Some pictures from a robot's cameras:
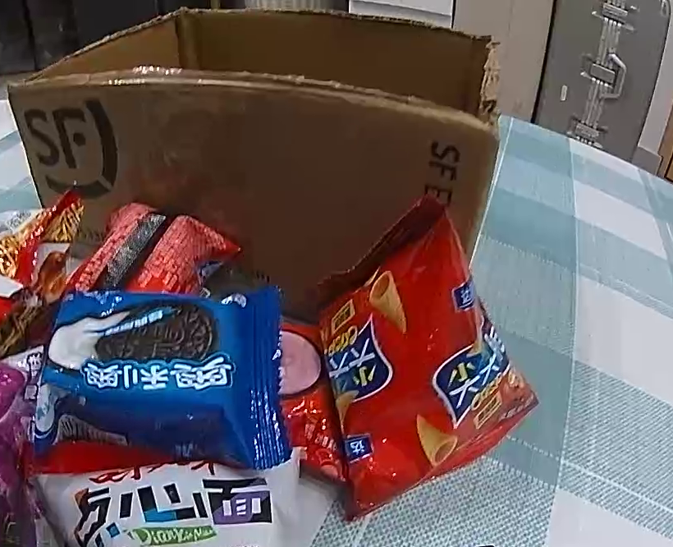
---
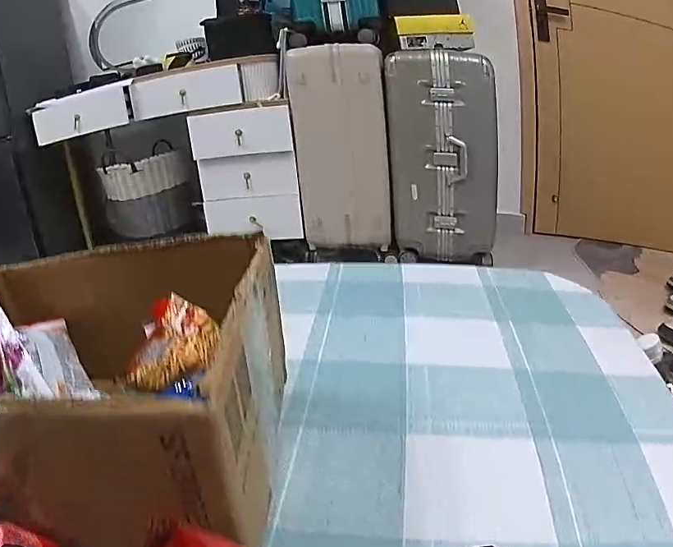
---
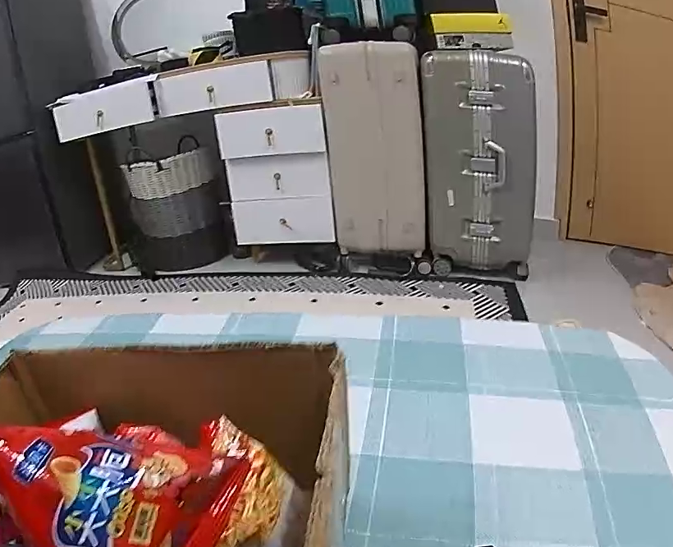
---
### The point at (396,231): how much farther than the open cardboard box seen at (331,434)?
~168.3 cm

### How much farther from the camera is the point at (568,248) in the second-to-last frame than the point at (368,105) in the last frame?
73.9 cm

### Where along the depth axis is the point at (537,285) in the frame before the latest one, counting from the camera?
~53.7 cm

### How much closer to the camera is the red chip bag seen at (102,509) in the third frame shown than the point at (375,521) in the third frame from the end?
2.2 cm

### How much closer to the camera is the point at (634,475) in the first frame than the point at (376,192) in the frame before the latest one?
170.5 cm

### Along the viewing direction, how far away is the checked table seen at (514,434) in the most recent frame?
~36.2 cm

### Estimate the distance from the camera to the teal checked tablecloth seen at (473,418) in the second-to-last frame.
~32.7 cm

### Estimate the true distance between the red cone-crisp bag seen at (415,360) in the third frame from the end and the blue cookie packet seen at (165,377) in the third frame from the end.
~7.6 cm

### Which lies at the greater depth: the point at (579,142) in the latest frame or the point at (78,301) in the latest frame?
the point at (579,142) in the latest frame

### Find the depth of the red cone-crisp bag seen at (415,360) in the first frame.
~15.5 cm

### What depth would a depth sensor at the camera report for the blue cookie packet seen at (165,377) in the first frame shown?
~12.9 cm

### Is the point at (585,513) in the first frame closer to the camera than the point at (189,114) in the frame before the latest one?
yes

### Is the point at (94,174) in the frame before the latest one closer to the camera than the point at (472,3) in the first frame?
no

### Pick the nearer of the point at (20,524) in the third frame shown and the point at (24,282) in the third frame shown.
the point at (20,524) in the third frame shown

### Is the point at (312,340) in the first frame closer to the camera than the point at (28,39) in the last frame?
yes

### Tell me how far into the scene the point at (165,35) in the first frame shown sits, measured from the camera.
~32.1 cm

